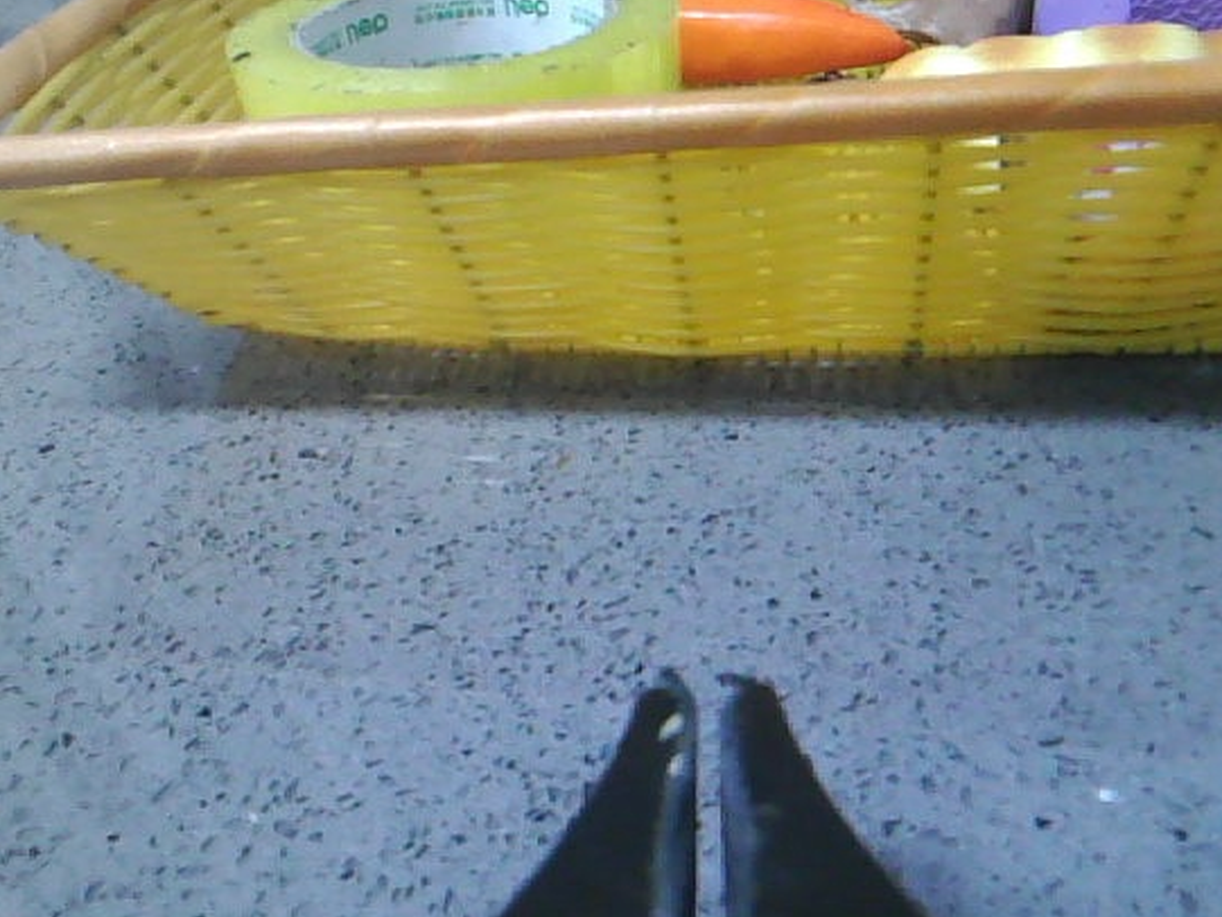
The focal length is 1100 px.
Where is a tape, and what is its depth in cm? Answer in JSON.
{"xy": [491, 30], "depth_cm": 30.5}
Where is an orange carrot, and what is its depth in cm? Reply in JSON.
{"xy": [742, 35], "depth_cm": 34.2}
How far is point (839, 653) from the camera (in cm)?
18.0
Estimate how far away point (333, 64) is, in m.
0.25
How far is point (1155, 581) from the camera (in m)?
0.19
